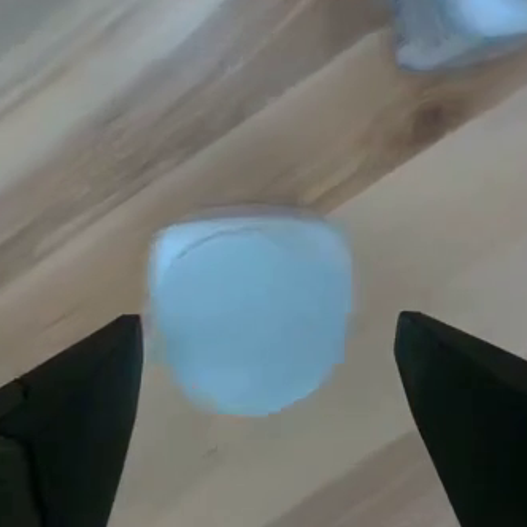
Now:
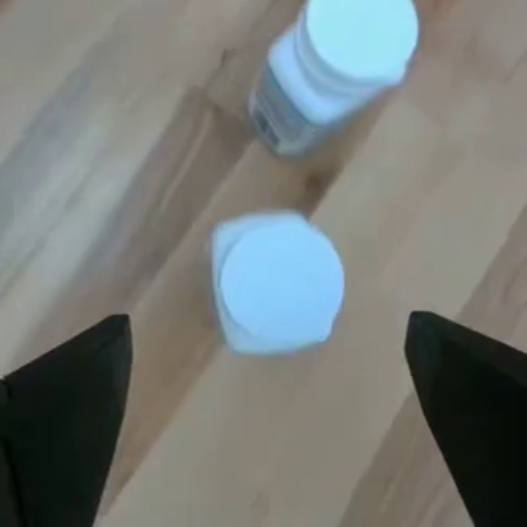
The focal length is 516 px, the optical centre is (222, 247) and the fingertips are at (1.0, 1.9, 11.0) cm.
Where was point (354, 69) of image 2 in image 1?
out of view
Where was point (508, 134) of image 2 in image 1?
out of view
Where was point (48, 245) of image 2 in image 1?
[72, 72]
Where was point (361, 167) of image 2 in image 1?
[507, 115]
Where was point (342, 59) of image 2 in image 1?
out of view
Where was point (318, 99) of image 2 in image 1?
out of view
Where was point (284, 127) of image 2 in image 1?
[424, 24]
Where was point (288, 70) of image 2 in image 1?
out of view
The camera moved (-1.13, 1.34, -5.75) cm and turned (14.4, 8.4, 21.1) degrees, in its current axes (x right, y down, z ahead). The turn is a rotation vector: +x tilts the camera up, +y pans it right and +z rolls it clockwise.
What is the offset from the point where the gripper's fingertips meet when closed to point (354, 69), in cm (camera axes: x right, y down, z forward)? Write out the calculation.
Same point in image 1: out of view, so can't triangulate
Depth by eye: about 16.8 cm
Right of the camera = (x - centre x) * depth / focal length = (354 - 222) * 16.8 / 516 = 4.3 cm
Down from the camera = (y - centre y) * depth / focal length = (69 - 247) * 16.8 / 516 = -5.8 cm
Offset = (right, down, depth) - fingertips = (4.3, -5.8, 16.8) - (1.0, 1.9, 11.0) = (3.3, -7.7, 5.8) cm
Would the fingertips close on that exact spot? no
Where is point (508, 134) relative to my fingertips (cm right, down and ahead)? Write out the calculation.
Same point in image 1: out of view, so can't triangulate
Depth by eye: about 26.3 cm
Right of the camera: about 14.8 cm
Down from the camera: about -5.9 cm
Offset = (right, down, depth) - fingertips = (14.8, -5.9, 26.3) - (1.0, 1.9, 11.0) = (13.8, -7.8, 15.3) cm
Would the fingertips close on that exact spot? no
